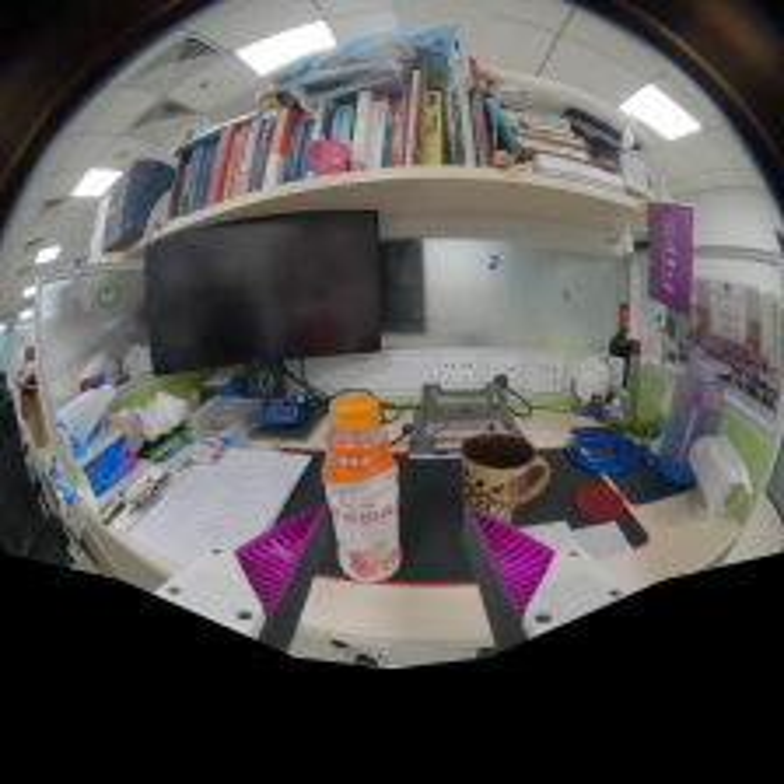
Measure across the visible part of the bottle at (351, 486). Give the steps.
Real span ≈ 6.0 cm
Edges: (327, 488), (397, 485)
Span in pixels = √((397 − 327)² + (488 − 485)²) = 70 px
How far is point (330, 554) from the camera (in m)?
0.325
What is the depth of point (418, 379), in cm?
75.3
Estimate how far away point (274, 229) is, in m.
0.569
